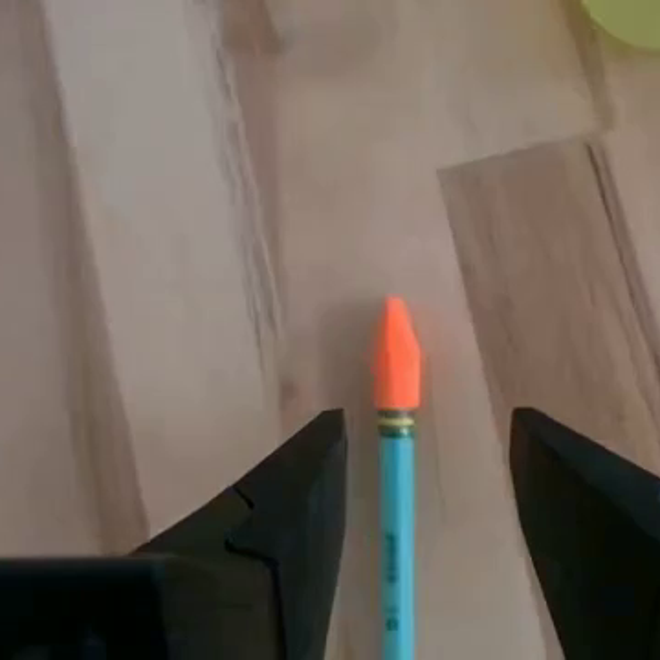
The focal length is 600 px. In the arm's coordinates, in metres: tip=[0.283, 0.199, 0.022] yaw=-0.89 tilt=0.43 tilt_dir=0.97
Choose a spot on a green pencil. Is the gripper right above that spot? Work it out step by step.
Green pencil: pixel (393, 494)
Where the gripper would land: (444, 417)
Offset right in the image ≈ -0.012 m
Offset up in the image ≈ -0.016 m
Image right, in the arm's axes = (cos(yaw), sin(yaw)) = (cos(-0.89), sin(-0.89)) = (0.629, -0.777)
Image up, in the arm's axes = (-sin(yaw), cos(yaw)) = (0.777, 0.629)
Move = offset right * image right + offset up * image up = -0.012 * (0.629, -0.777) + (-0.016) * (0.777, 0.629) = (-0.020, -0.001) m
Target = tip + move = (0.283, 0.199) + (-0.020, -0.001) = (0.263, 0.198) m
Distance to move = sqrt((-0.020)^2 + (-0.001)^2) = 0.02002 m
Lined up (within 0.02 m)? 0.02002 >= 0.02, so no
